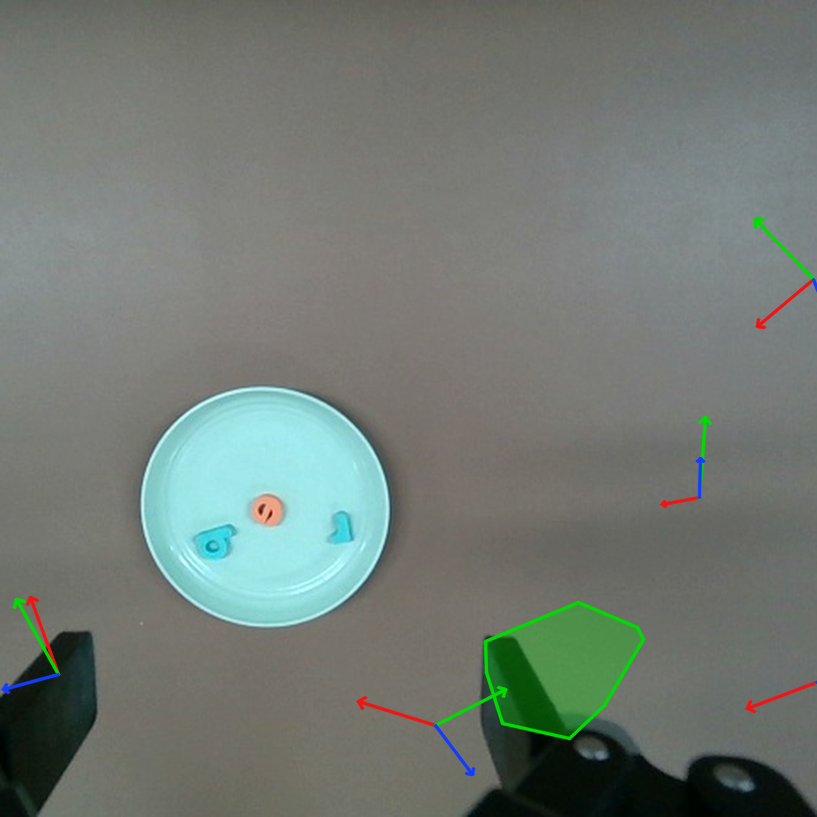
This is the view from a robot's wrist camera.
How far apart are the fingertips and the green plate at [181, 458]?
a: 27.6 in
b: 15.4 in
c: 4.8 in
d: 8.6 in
b: 15.4 in
